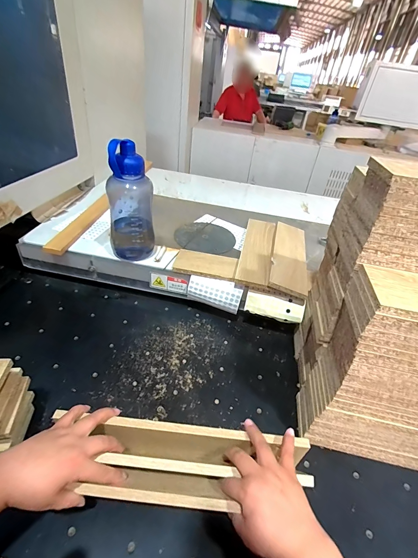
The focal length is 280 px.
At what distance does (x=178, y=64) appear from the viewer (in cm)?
189.2

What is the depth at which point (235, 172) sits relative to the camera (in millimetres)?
2374

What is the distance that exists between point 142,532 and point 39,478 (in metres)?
0.171

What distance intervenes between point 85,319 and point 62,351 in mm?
97

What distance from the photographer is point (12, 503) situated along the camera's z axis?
31.1 centimetres

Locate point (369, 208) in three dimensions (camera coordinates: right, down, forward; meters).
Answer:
(0.226, -0.099, 0.399)

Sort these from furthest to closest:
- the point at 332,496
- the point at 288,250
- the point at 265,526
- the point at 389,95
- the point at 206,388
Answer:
the point at 389,95, the point at 288,250, the point at 206,388, the point at 332,496, the point at 265,526

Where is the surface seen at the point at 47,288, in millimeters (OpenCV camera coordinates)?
(-440, 25, 773)

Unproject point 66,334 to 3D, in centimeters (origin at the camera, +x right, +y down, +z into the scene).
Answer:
(-32.5, 12.7, 64.8)

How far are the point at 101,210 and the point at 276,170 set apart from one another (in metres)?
1.819

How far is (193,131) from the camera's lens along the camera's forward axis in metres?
2.304

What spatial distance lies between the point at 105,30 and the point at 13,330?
0.962 metres

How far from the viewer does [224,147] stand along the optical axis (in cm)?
229.0

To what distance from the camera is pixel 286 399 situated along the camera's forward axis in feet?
1.883

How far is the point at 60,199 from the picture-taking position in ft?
3.060

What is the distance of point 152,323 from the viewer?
70.2cm

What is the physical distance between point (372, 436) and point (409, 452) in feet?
0.231

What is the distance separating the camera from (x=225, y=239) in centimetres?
85.2

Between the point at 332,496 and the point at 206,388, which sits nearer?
the point at 332,496

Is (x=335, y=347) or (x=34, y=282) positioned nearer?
(x=335, y=347)

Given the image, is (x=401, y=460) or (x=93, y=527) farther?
(x=401, y=460)

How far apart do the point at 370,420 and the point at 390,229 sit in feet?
0.977

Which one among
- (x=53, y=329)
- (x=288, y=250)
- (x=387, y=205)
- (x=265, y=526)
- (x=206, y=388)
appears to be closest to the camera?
(x=265, y=526)
